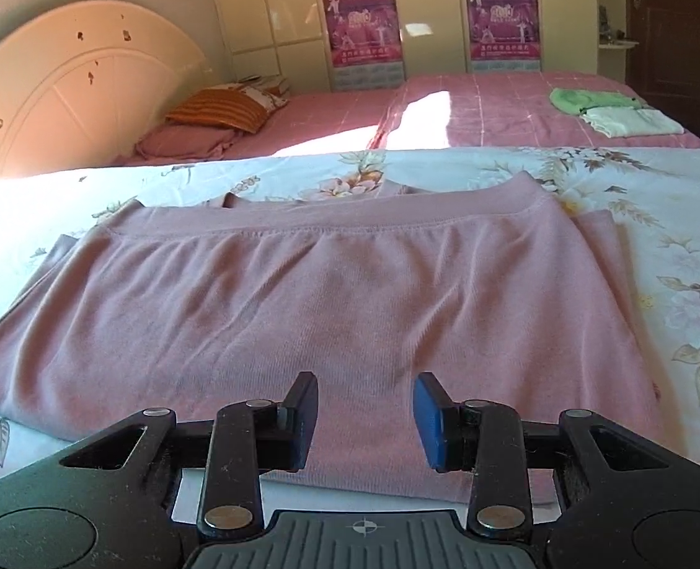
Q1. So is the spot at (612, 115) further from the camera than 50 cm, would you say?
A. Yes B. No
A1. A

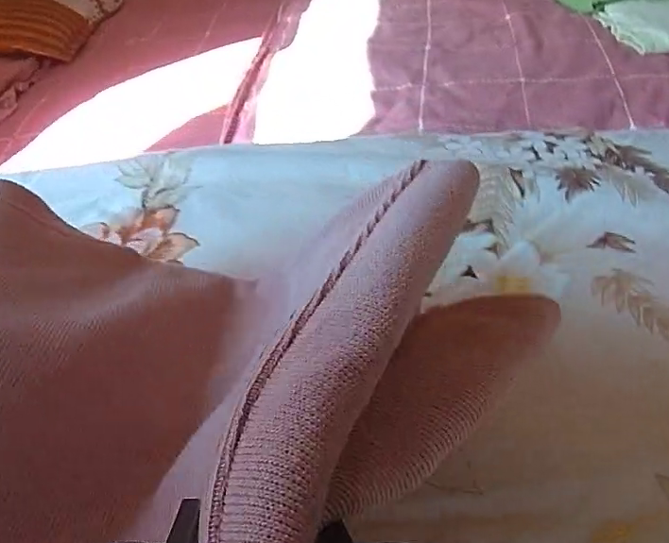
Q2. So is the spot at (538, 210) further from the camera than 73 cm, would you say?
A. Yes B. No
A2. B

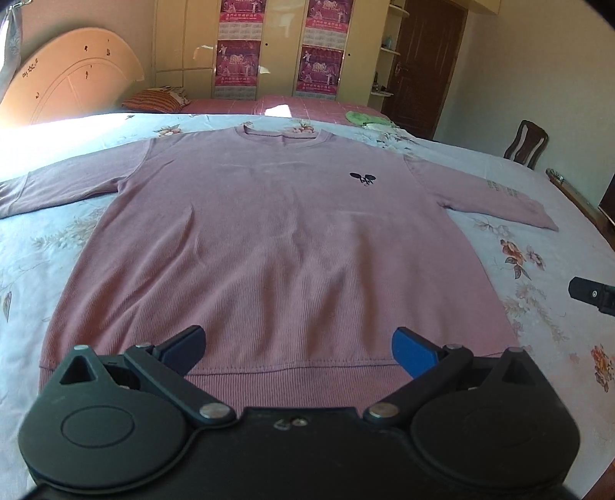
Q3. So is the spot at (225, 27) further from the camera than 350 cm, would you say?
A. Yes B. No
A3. B

